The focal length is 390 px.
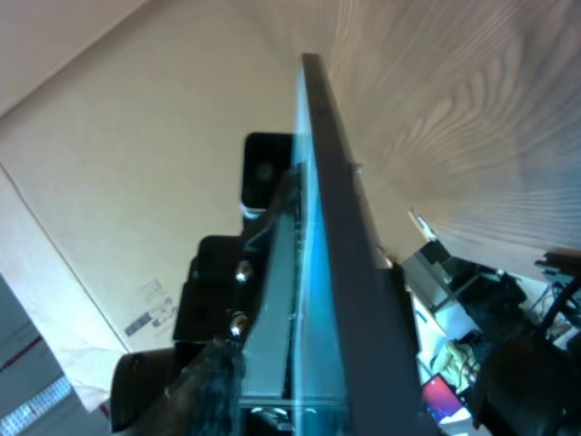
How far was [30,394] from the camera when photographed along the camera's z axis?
3.176 metres

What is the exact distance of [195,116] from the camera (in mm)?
881

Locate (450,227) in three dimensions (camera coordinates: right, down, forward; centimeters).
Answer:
(28.1, 1.6, 68.3)

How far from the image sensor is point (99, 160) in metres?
0.896

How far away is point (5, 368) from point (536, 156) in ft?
13.153

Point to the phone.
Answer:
[327,279]

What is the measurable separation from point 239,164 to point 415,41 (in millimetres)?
566

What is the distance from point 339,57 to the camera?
0.564 metres

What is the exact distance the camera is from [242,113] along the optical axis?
876mm

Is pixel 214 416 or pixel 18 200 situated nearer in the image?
pixel 214 416

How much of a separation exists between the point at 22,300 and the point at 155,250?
32.7cm

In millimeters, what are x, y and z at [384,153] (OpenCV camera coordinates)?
(171, -118, 712)

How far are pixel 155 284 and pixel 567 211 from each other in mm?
797

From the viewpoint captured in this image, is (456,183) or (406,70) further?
(456,183)

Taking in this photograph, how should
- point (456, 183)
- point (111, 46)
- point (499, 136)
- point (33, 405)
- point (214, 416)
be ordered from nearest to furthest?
1. point (214, 416)
2. point (499, 136)
3. point (456, 183)
4. point (111, 46)
5. point (33, 405)

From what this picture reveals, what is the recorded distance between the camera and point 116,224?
89.7cm

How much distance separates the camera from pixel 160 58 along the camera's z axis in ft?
2.884

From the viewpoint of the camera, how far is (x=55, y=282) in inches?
35.36
